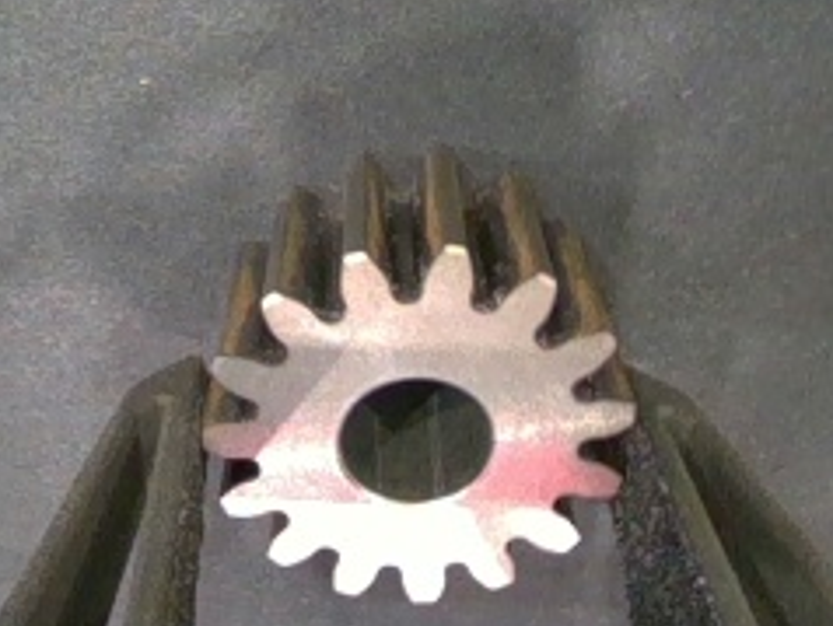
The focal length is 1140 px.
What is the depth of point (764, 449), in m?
0.140
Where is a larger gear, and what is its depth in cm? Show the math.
Location: (344, 403)
Edges: (204, 436), (608, 324)
Size in the image = √((608 − 204)² + (436 − 324)²) = 419 px
Actual size ≈ 4.0 cm
Depth = focal length × actual size ÷ size in the image = 1140 × 4.0 ÷ 419 = 10.9 cm
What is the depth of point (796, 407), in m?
0.136
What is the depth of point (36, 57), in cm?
11.4
